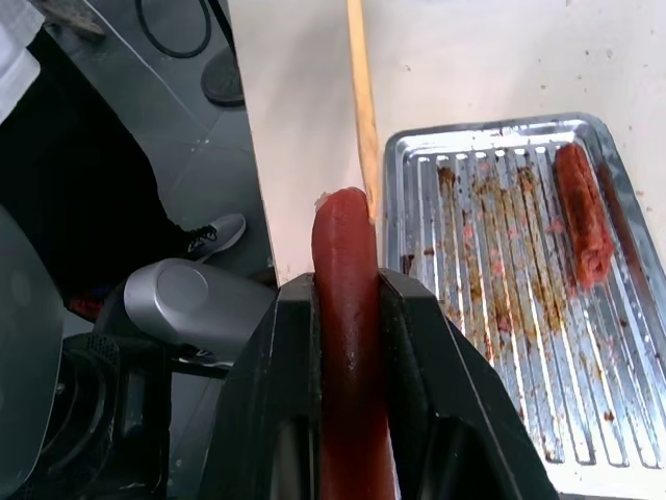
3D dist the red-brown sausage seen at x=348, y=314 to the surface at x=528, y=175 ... 218 millimeters.
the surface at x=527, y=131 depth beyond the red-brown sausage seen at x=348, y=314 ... 181 millimeters.
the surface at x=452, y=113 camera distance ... 307 millimeters.
